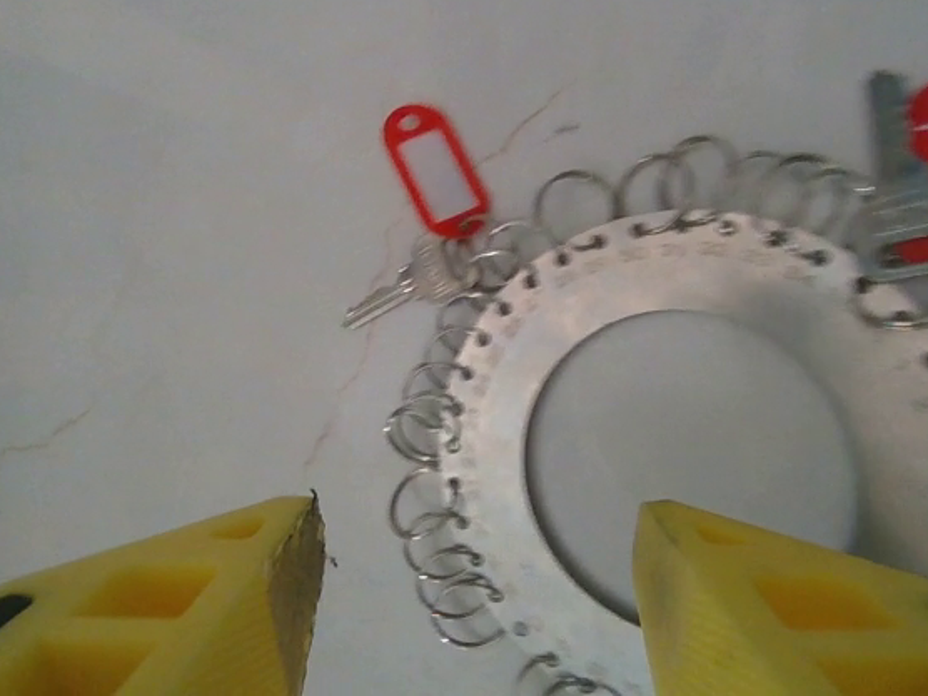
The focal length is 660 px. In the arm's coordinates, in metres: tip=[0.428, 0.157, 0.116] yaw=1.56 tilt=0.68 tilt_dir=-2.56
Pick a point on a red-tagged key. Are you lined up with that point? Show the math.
Red-tagged key: at (434, 171)
Going straight down, the gripper lands at: (622, 442)
Error right in the picture ≈ -0.059 m
Error up in the picture ≈ 0.083 m
Picture right, in the arm's axes = (cos(yaw), sin(yaw)) = (cos(1.56), sin(1.56)) = (0.011, 1.000)
Picture up, in the arm's axes = (-sin(yaw), cos(yaw)) = (-1.000, 0.011)
Move = error right * picture right + error up * picture up = -0.059 * (0.011, 1.000) + 0.083 * (-1.000, 0.011) = (-0.084, -0.058) m
Target = tip + move = (0.428, 0.157) + (-0.084, -0.058) = (0.344, 0.099) m
Distance to move = sqrt((-0.084)^2 + (-0.058)^2) = 0.102 m
Lined up (within 0.02 m)? 0.102 >= 0.02, so no
